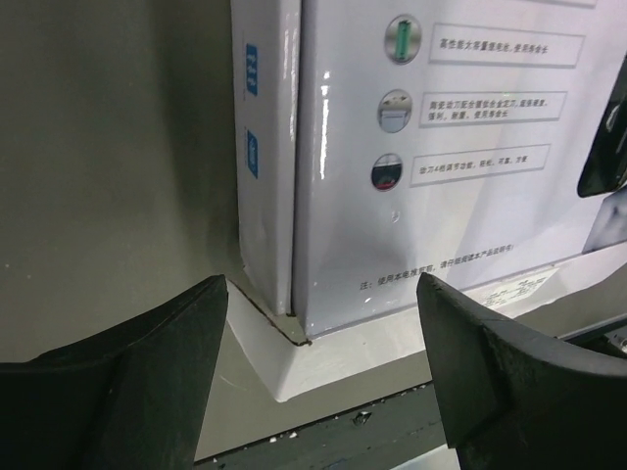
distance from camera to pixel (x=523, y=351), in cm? 7.4 centimeters
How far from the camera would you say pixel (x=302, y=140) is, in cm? 11.6 centimeters
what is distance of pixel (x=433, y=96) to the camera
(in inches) 4.9 inches
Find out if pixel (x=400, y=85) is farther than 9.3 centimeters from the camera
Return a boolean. true
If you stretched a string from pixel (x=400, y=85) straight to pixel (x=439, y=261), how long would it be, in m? 0.078 meters
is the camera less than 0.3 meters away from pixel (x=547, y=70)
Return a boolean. true
